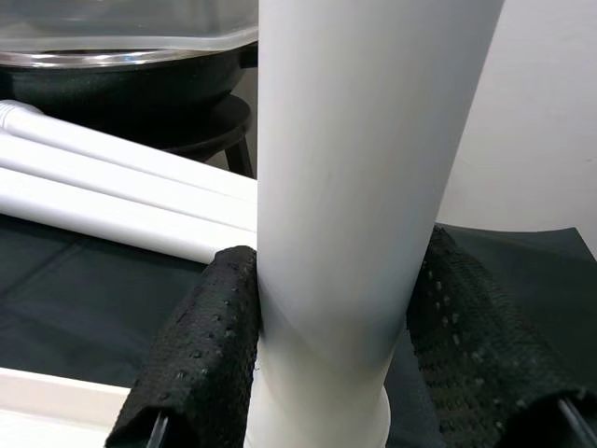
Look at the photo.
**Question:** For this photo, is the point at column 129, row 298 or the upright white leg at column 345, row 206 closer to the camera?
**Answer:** upright white leg at column 345, row 206

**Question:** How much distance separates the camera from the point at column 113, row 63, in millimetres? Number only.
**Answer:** 366

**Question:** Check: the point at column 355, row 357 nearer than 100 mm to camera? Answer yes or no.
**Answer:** Yes

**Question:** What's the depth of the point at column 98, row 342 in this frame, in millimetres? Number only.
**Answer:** 214

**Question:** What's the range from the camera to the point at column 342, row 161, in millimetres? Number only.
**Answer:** 60

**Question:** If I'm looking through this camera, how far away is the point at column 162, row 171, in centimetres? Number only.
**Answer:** 31.1

